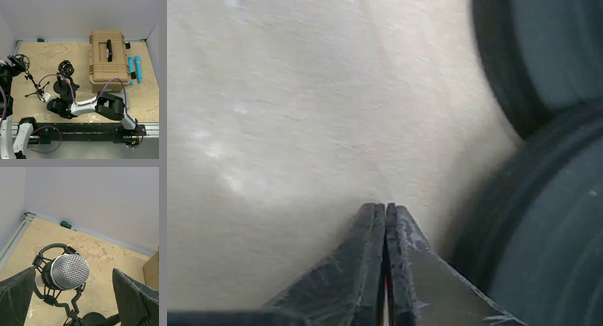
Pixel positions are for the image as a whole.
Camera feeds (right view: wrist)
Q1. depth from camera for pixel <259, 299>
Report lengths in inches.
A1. Close to 6 in.

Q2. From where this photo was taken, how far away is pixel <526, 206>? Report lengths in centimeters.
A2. Approximately 15 cm.

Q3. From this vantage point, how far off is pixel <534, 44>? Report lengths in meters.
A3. 0.16 m, roughly.

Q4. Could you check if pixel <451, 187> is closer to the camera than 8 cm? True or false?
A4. False

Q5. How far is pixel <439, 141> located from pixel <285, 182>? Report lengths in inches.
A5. It comes to 2 in.

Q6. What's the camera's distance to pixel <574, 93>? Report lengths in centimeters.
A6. About 16 cm from the camera.

